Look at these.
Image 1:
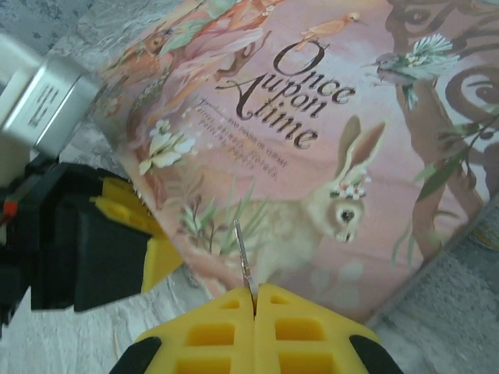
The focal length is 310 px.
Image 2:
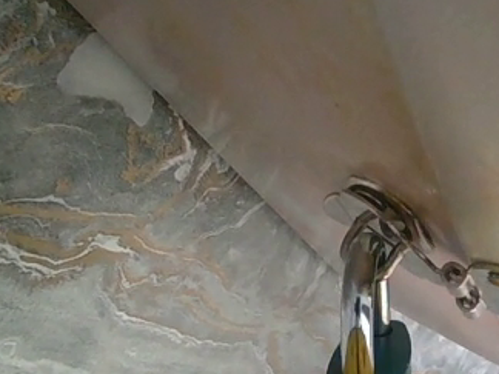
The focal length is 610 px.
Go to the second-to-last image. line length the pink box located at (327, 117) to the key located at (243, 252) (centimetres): 7
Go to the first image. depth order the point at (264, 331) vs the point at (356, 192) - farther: point at (356, 192)
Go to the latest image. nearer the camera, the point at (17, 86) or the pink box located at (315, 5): pink box located at (315, 5)
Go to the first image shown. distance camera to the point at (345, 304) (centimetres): 10
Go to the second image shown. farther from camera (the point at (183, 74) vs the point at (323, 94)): point at (183, 74)
